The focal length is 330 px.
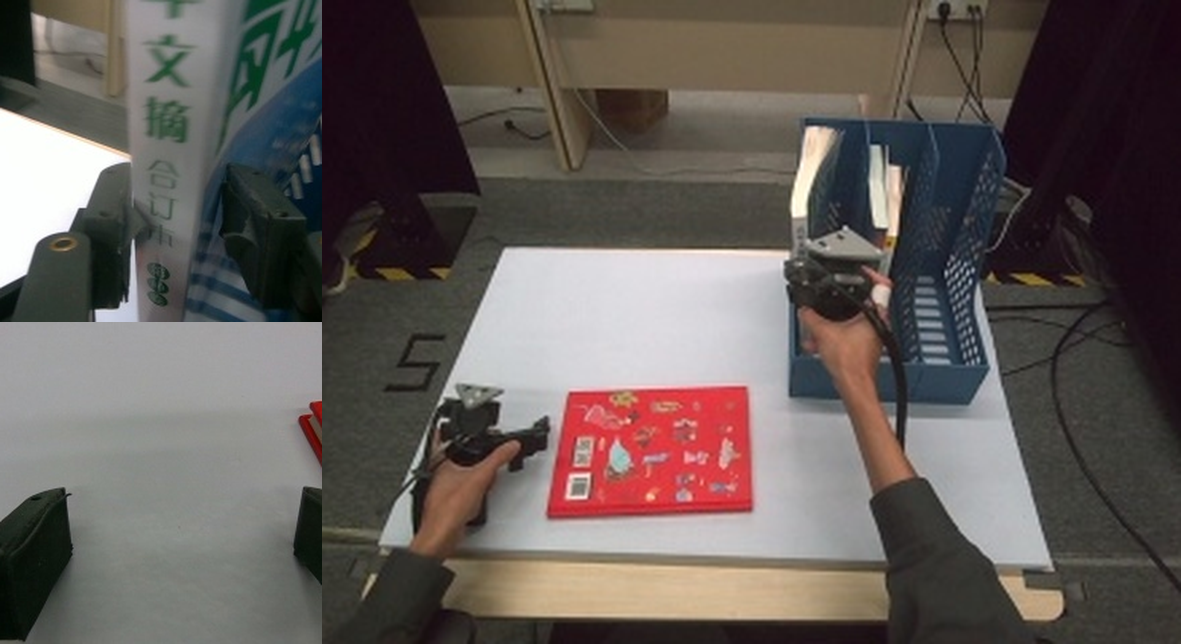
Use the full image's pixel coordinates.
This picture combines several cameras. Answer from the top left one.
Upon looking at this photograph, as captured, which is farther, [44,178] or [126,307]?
[44,178]

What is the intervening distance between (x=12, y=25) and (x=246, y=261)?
56.86 inches

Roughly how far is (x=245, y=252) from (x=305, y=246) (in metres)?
0.02

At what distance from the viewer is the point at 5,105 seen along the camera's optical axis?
1.56m

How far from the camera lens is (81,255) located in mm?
65

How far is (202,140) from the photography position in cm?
6.9

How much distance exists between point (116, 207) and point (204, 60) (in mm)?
39

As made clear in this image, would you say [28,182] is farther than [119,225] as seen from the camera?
Yes

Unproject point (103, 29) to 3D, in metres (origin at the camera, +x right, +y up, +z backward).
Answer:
(-0.272, 0.625, -1.571)

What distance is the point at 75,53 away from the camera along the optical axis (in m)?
2.13

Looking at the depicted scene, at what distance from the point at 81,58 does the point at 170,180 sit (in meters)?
2.17

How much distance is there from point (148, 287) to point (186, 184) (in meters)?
0.05

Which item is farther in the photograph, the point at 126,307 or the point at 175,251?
the point at 126,307

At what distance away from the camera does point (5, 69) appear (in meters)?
1.41

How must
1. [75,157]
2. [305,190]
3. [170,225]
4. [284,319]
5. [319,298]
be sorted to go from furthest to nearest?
1. [75,157]
2. [305,190]
3. [284,319]
4. [170,225]
5. [319,298]

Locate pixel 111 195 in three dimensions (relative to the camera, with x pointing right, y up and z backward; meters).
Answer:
(-0.013, -0.009, -0.083)

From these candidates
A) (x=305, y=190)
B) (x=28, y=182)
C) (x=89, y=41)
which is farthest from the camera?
(x=89, y=41)

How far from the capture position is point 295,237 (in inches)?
2.88

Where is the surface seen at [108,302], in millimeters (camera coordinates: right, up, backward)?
(-13, -34, -78)

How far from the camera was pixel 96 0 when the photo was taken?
1.49 m

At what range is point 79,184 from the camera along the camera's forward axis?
34.0 cm

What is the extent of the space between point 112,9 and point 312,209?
1457 mm

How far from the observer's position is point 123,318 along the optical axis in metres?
0.24
